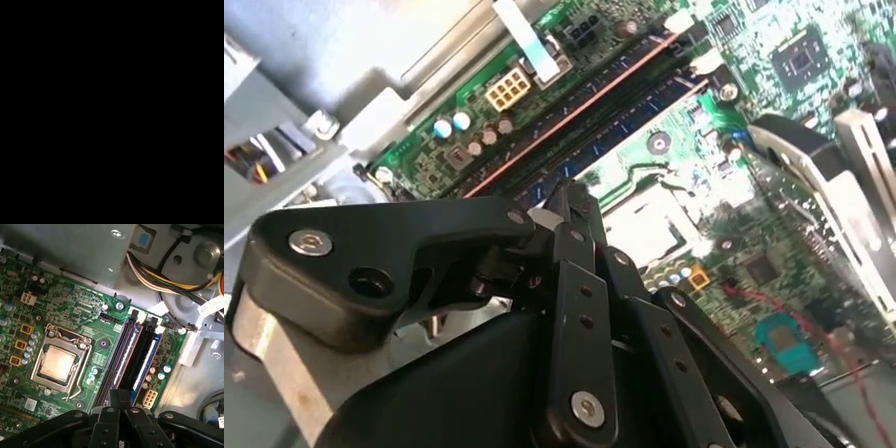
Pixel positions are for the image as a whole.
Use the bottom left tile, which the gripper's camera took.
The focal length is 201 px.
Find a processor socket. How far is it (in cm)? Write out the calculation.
Pixel: (61, 362)
Opposite edges: (51, 388), (71, 331)
Apparent span = √((71 − 51)² + (388 − 331)²) = 60 px
Actual span ≈ 6.7 cm
Depth = focal length × actual span / apparent span = 201 × 6.7 / 60 = 22.4 cm
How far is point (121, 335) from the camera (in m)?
0.211
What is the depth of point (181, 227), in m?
0.213
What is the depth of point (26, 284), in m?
0.210
